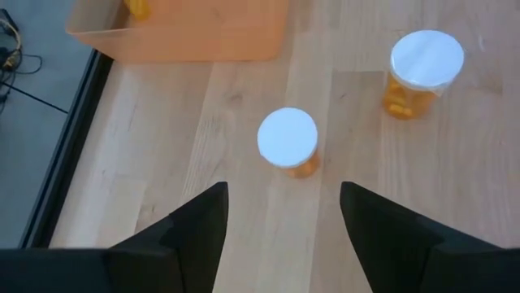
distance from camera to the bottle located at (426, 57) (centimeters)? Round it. It's about 18 cm away.
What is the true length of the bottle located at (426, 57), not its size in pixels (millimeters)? close to 73 mm
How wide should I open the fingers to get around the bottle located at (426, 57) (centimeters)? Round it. Approximately 4 cm.
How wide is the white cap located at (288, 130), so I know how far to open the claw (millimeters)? I'd put it at 43 mm.
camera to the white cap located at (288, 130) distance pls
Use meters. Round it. About 0.19 m.
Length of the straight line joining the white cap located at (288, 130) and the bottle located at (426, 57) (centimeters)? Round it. roughly 11 cm
